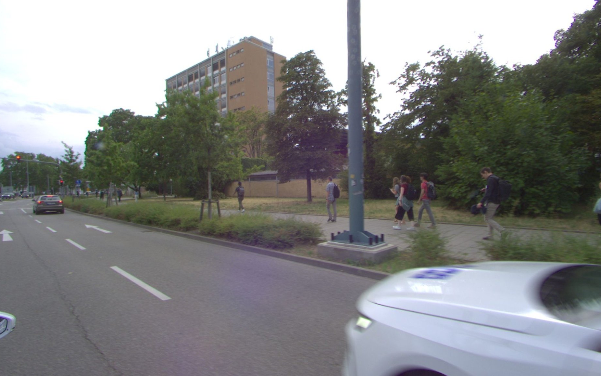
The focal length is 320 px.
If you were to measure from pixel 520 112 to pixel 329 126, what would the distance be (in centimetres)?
1334

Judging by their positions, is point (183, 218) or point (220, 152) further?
point (183, 218)

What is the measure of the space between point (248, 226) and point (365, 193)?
3.56 m

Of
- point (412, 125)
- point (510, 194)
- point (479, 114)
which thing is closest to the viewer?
point (510, 194)

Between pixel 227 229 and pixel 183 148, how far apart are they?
2628 centimetres

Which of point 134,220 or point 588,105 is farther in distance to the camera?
point 588,105

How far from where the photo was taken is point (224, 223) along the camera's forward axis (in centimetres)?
1001

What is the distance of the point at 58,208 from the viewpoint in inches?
968

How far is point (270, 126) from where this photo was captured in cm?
2385

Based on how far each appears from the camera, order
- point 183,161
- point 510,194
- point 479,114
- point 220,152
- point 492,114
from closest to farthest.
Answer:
point 510,194, point 220,152, point 492,114, point 479,114, point 183,161

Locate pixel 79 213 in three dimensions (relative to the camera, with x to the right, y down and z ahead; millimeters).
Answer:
(-16623, 1869, 23768)

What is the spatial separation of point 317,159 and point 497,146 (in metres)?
12.2

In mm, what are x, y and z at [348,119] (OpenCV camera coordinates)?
(1054, -1452, 7036)

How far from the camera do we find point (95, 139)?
73188 mm

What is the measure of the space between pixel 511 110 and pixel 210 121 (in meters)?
11.3

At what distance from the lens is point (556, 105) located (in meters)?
14.2

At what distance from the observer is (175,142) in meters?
36.0

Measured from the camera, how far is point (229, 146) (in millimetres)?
11668

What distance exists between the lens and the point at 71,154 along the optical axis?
31.9 metres

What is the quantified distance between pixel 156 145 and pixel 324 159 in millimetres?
17379

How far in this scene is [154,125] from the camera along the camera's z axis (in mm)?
32570

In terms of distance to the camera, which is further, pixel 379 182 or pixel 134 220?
pixel 379 182

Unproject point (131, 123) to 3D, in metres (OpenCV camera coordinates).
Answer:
(-38.75, -14.27, 73.17)
